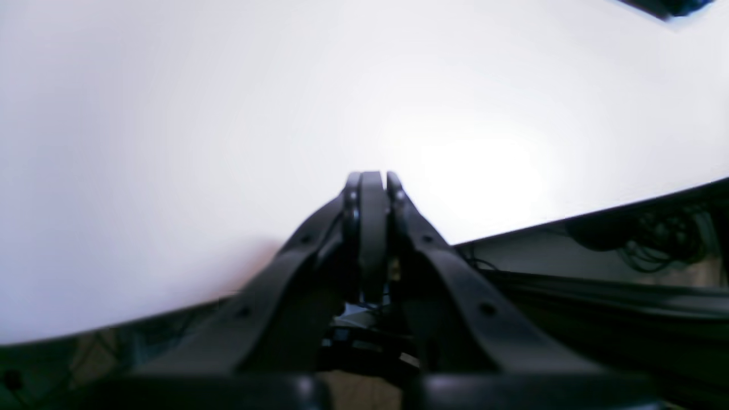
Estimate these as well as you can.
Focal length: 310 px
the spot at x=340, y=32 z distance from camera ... 7.9 in
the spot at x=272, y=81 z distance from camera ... 7.7 in
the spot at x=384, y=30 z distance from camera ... 7.9 in
